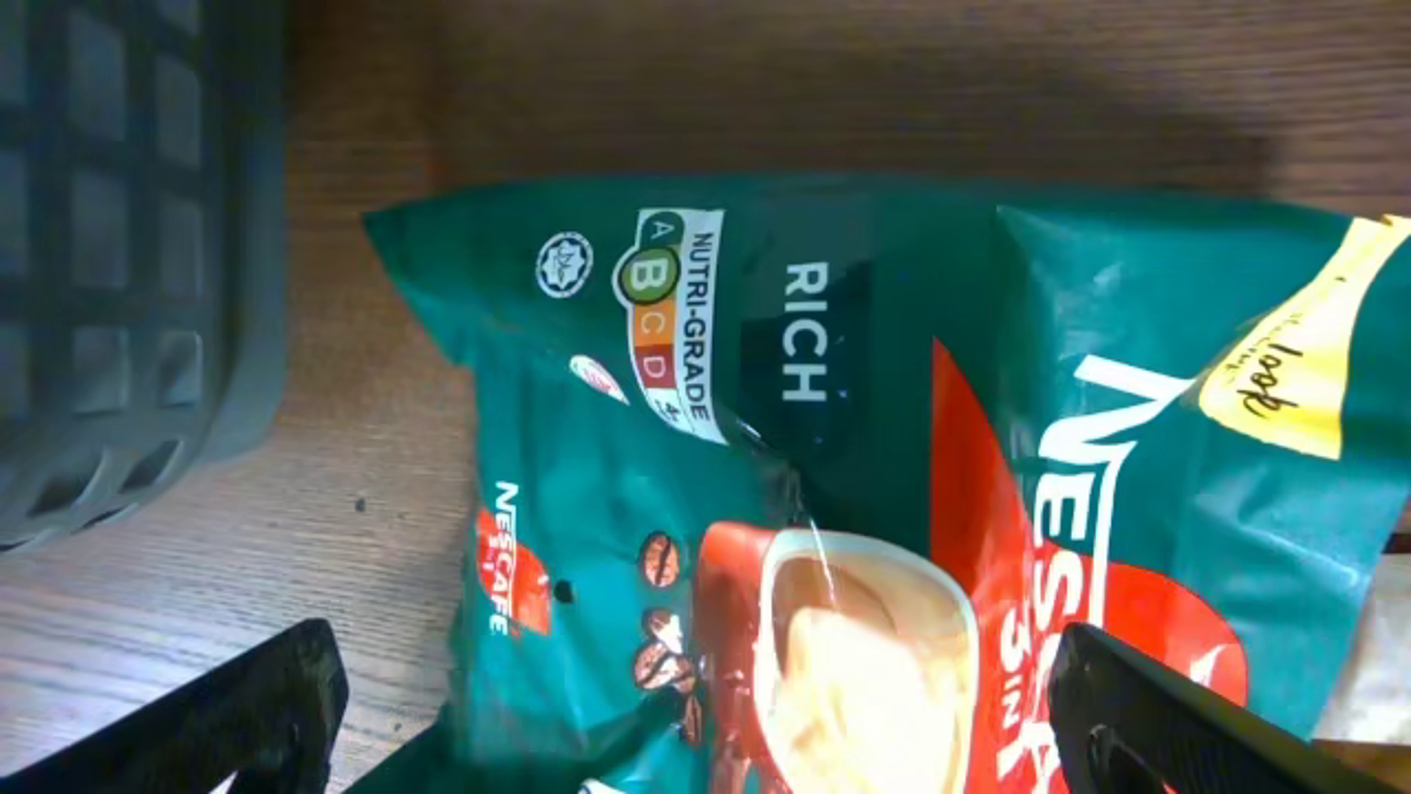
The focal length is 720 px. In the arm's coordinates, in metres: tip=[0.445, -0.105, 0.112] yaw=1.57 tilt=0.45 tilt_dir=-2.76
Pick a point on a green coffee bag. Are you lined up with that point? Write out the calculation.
Green coffee bag: at (882, 554)
Where the gripper would land: (737, 576)
Offset right in the image: about 0.026 m
Offset up in the image: about 0.009 m
Image right, in the arm's axes = (cos(yaw), sin(yaw)) = (cos(1.57), sin(1.57)) = (0.001, 1.000)
Image up, in the arm's axes = (-sin(yaw), cos(yaw)) = (-1.000, 0.001)
Move = offset right * image right + offset up * image up = 0.026 * (0.001, 1.000) + 0.009 * (-1.000, 0.001) = (-0.009, 0.026) m
New position = tip + move = (0.445, -0.105) + (-0.009, 0.026) = (0.436, -0.079) m
Distance to move = sqrt((-0.009)^2 + 0.026^2) = 0.028 m
Lined up (within 0.02 m)? 0.028 >= 0.02, so no
